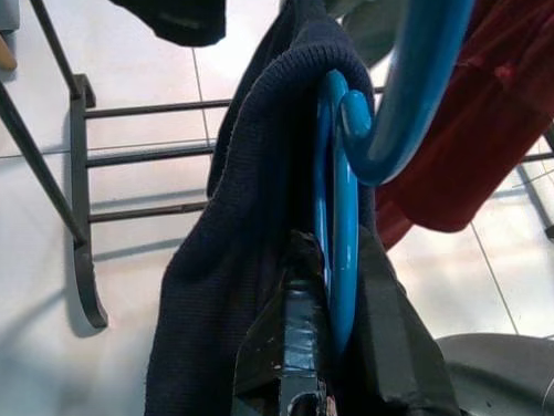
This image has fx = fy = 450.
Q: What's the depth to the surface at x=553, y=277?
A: 36.1 inches
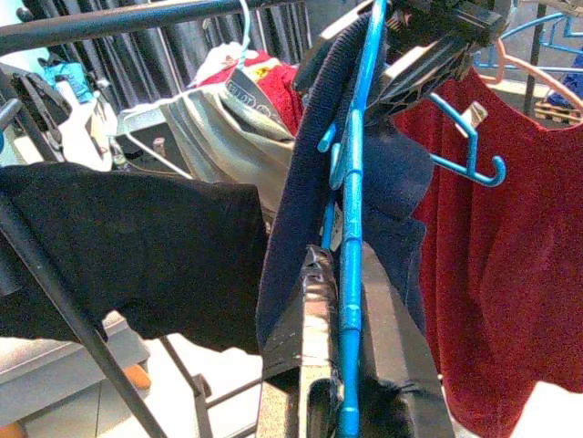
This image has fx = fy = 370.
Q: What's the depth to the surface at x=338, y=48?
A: 5.2 inches
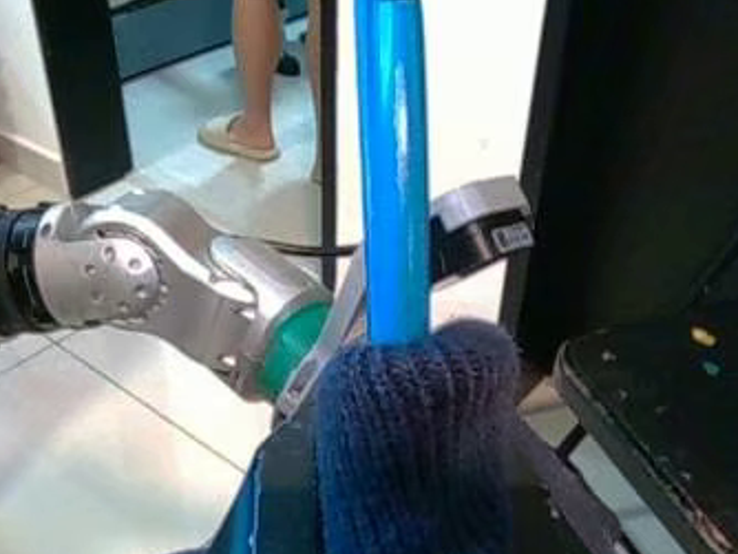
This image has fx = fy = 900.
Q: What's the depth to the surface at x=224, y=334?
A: 14.4 inches
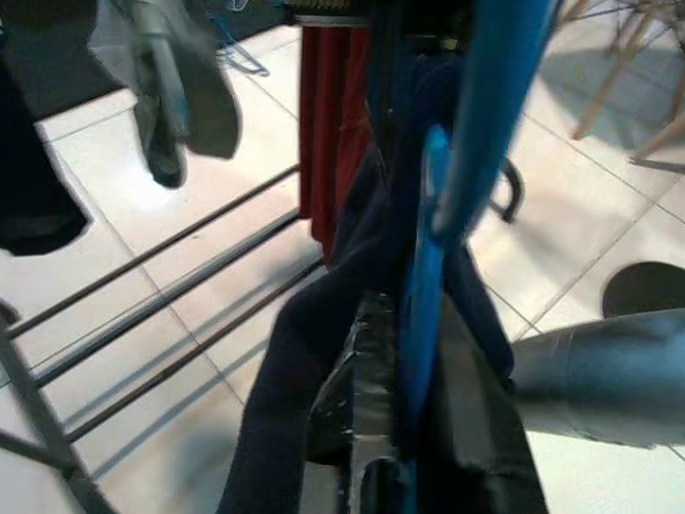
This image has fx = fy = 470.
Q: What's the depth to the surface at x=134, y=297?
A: 33.6 inches
